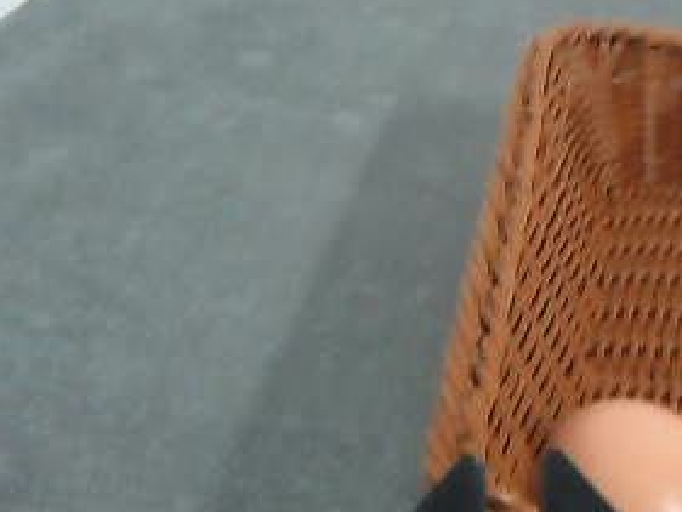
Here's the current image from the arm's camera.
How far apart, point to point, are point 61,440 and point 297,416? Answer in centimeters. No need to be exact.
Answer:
Just about 6 cm.
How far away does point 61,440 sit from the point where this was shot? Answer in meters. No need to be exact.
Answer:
Point 61,440 sits about 0.32 m away.
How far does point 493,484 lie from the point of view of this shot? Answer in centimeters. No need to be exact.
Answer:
Depth: 23 cm.
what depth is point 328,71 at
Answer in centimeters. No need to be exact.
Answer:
Looks like 55 cm.
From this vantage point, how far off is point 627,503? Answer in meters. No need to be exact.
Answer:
Its depth is about 0.24 m.
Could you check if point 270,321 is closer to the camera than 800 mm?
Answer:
yes
